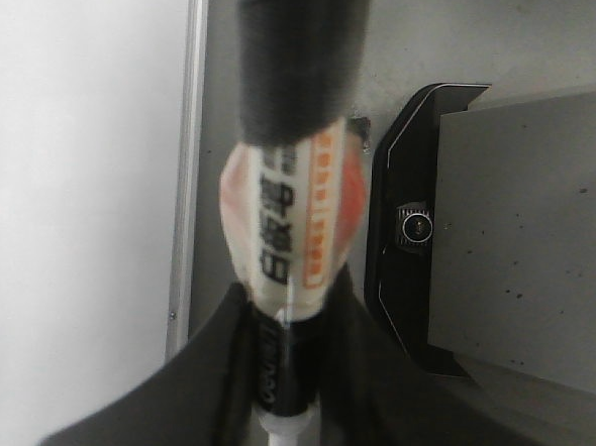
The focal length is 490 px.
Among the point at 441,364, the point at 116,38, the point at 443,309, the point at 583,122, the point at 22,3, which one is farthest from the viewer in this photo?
the point at 441,364

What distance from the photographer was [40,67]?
0.265m

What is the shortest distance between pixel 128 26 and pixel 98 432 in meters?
0.300

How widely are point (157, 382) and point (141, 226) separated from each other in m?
0.261

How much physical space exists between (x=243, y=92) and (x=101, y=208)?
25.0cm

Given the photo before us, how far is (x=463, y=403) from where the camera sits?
75mm

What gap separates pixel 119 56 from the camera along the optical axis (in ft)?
0.998

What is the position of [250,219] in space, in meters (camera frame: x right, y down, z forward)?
(-0.009, -0.001, 0.093)

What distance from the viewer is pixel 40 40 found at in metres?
0.264

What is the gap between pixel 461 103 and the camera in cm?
86.4

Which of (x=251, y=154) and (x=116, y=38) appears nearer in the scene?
(x=251, y=154)

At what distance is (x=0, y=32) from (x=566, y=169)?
1.690 feet

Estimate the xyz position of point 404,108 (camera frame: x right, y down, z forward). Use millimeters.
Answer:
(210, -226, 975)

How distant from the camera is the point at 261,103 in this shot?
0.076 meters

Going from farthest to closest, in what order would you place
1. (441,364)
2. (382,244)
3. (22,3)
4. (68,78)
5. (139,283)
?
(382,244), (441,364), (139,283), (68,78), (22,3)

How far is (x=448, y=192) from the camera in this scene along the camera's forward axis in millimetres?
777

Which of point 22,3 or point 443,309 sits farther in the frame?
point 443,309

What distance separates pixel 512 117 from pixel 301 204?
60.9 cm

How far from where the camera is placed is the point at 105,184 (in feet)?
0.991

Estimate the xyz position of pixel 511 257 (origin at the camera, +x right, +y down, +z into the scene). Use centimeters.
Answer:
(25.7, 4.2, 60.6)

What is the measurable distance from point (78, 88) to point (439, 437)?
282mm

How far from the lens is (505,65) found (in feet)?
3.333
